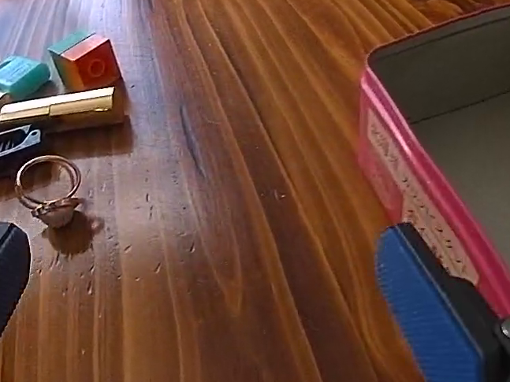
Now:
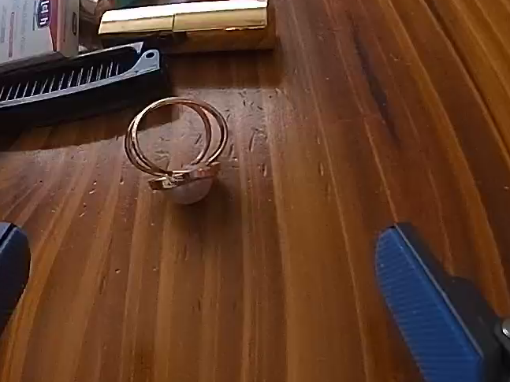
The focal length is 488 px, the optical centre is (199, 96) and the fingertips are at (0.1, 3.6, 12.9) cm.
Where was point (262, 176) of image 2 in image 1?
[108, 209]
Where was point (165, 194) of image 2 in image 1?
[42, 221]
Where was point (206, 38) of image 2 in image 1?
[74, 119]
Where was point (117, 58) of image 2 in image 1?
[12, 137]
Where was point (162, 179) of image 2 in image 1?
[39, 208]
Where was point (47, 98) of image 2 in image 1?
out of view
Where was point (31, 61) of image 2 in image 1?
out of view
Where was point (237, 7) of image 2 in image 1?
[93, 95]
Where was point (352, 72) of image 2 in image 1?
[176, 133]
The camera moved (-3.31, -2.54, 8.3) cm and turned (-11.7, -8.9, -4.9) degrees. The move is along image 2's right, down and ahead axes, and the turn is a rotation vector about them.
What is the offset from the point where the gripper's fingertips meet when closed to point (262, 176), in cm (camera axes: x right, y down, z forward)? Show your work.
In image 1: (108, 209)
Lens distortion: too large to triangulate
Depth by eye: about 17.1 cm
Right of the camera = (x - centre x) * depth / focal length = (262 - 199) * 17.1 / 488 = 2.2 cm
Down from the camera = (y - centre y) * depth / focal length = (176 - 96) * 17.1 / 488 = 2.8 cm
Offset = (right, down, depth) - fingertips = (2.2, 2.8, 17.1) - (0.1, 3.6, 12.9) = (2.1, -0.8, 4.2) cm
Between the fingers? no
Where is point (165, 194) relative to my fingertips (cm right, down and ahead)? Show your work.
In image 1: (42, 221)
Lens distortion: too large to triangulate
Depth by eye: about 16.6 cm
Right of the camera = (x - centre x) * depth / focal length = (165 - 199) * 16.6 / 488 = -1.2 cm
Down from the camera = (y - centre y) * depth / focal length = (194 - 96) * 16.6 / 488 = 3.3 cm
Offset = (right, down, depth) - fingertips = (-1.2, 3.3, 16.6) - (0.1, 3.6, 12.9) = (-1.3, -0.3, 3.7) cm
Between the fingers? no
